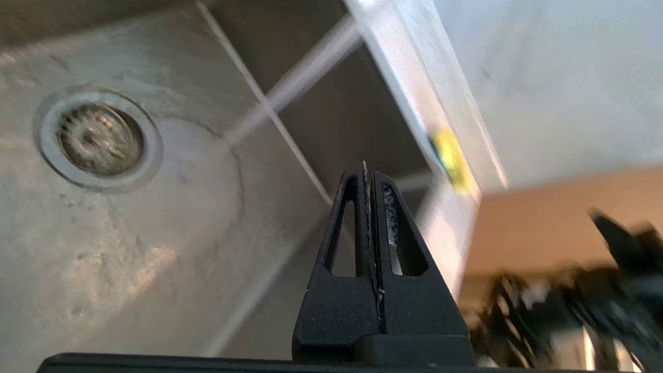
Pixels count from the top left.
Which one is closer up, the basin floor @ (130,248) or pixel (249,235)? The basin floor @ (130,248)
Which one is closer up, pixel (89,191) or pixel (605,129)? Pixel (89,191)
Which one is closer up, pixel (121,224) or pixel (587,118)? Pixel (121,224)
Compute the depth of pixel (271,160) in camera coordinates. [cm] 55 cm
